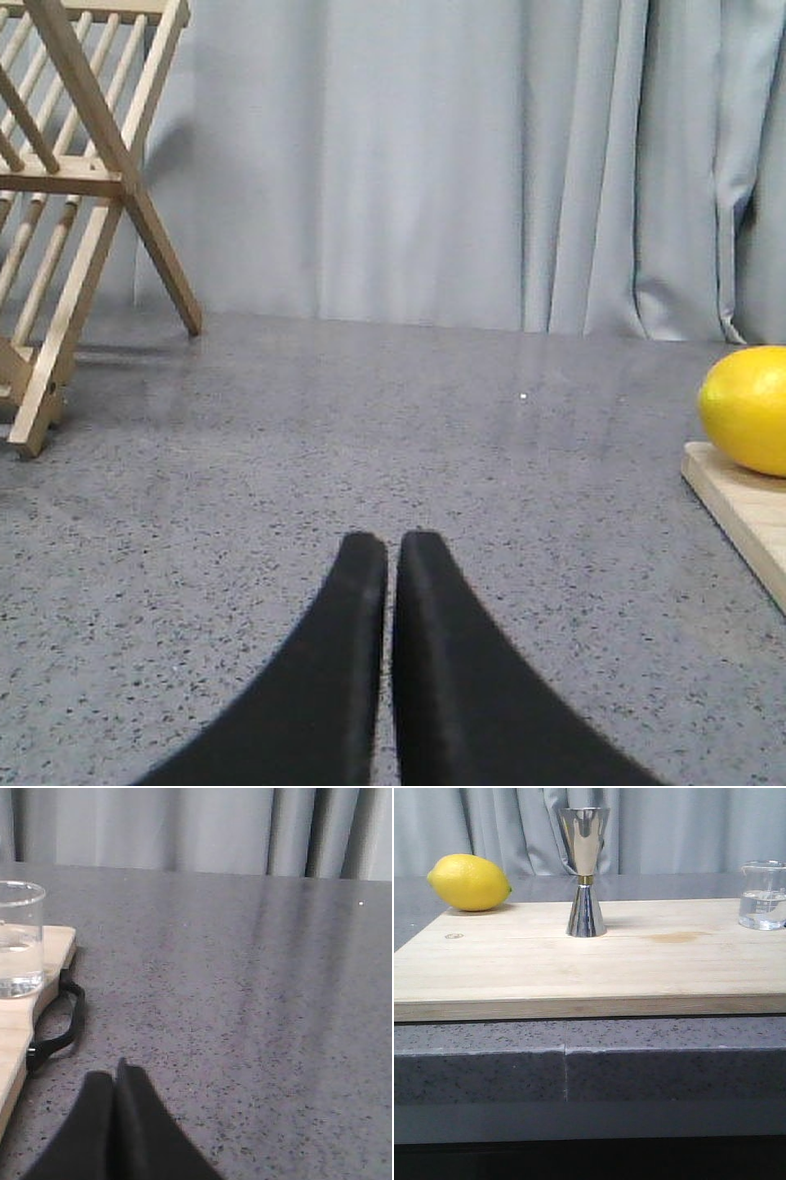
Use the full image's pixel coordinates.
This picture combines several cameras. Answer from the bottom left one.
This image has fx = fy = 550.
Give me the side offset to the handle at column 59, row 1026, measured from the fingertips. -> I need to move sideways to line up with the handle at column 59, row 1026, and the move is 1.4 inches to the left.
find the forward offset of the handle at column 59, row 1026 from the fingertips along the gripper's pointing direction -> The forward distance from the fingertips along the tool axis to the handle at column 59, row 1026 is 8.2 inches.
